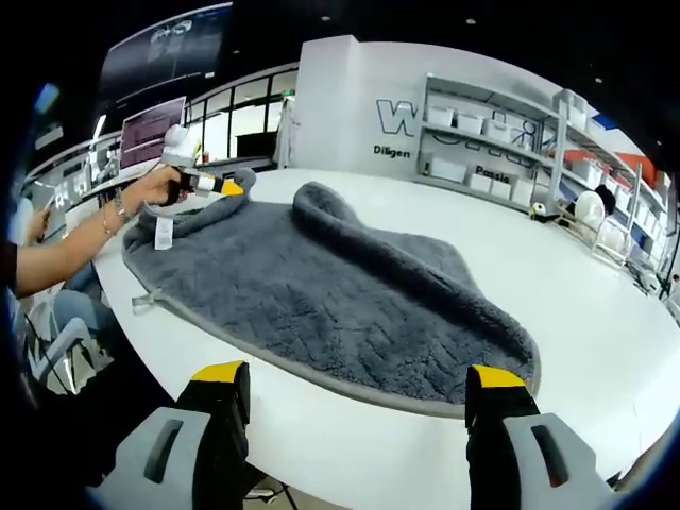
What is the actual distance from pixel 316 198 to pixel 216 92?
17.766ft

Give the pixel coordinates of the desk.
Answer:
[595,319]

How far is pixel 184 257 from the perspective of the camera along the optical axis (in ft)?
0.758

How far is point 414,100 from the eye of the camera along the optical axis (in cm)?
207.5

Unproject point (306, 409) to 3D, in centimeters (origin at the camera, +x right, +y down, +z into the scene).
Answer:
(-2.5, 8.3, 11.1)

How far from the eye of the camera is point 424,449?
88 mm

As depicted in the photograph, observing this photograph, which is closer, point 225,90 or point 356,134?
point 356,134

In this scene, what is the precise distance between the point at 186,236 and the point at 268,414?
1.025 feet

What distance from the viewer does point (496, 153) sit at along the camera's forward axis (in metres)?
2.003

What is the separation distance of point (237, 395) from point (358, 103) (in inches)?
119.04

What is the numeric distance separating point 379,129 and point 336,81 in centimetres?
85.1

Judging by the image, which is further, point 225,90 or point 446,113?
point 225,90

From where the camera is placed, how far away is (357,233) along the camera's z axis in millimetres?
263

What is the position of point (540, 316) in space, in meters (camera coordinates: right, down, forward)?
(0.225, 0.059, 0.193)

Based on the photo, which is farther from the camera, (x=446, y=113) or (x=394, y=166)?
(x=394, y=166)

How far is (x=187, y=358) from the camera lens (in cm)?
12.3

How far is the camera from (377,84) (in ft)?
6.890

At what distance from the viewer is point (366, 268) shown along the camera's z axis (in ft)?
0.798
